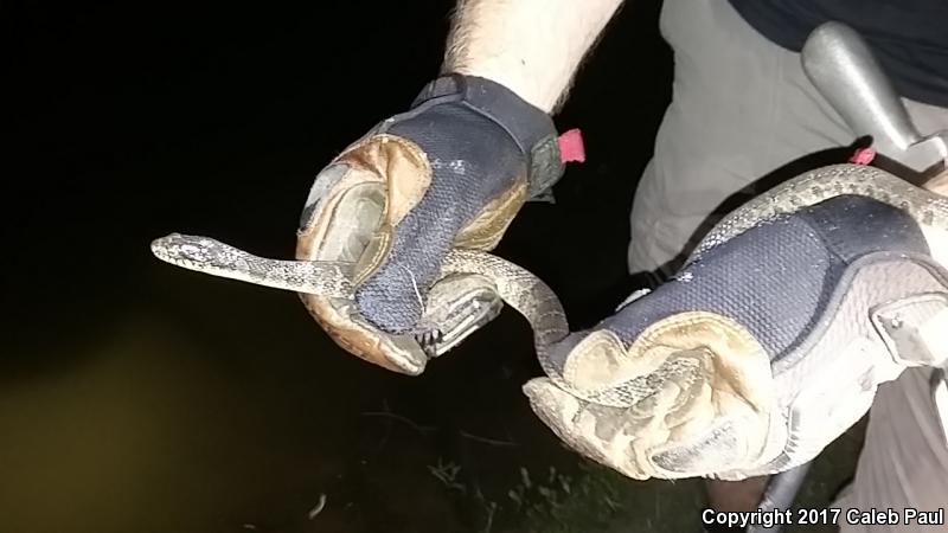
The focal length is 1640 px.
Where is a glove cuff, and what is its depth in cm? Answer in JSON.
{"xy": [507, 119], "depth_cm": 93.0}
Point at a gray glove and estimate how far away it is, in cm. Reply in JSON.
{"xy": [424, 216], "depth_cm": 87.5}
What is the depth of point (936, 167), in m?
0.867
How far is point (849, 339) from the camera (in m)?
0.787
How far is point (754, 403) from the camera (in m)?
0.782
